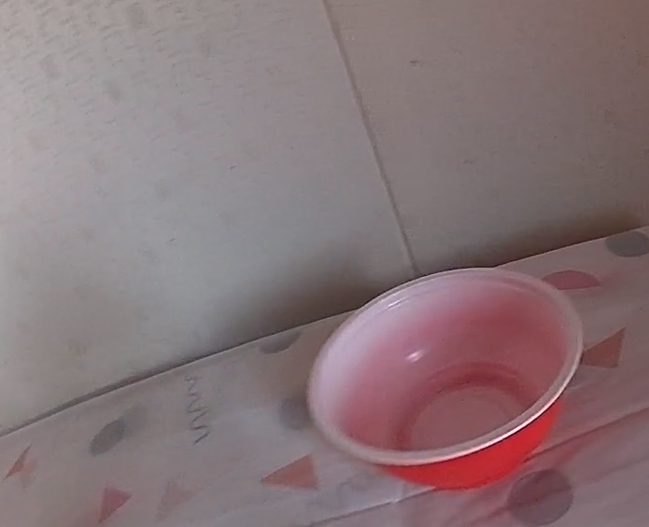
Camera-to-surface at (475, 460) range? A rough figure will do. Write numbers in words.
nineteen centimetres
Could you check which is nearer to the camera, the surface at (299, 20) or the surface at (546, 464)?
the surface at (546, 464)
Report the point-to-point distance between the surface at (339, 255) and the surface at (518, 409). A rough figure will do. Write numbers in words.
nineteen centimetres
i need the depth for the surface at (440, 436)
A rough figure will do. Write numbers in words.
twenty-five centimetres
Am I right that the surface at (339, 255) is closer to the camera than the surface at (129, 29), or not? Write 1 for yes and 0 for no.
0
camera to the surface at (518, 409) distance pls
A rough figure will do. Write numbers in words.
twenty-five centimetres
